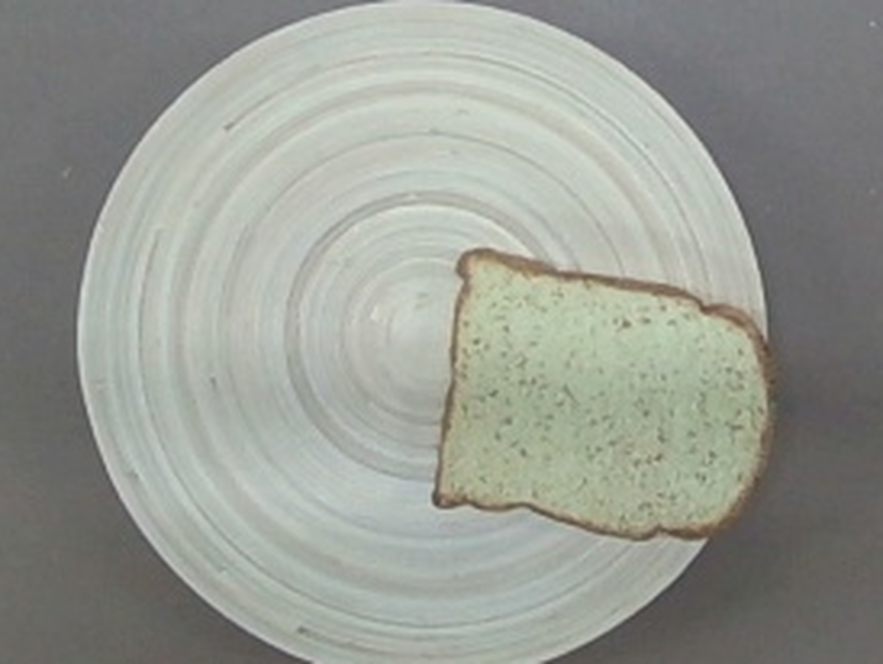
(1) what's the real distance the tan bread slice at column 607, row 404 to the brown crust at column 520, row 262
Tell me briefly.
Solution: Around 7.2 cm, point to point.
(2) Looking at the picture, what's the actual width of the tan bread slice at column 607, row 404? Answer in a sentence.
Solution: My estimate is 14.0 cm.
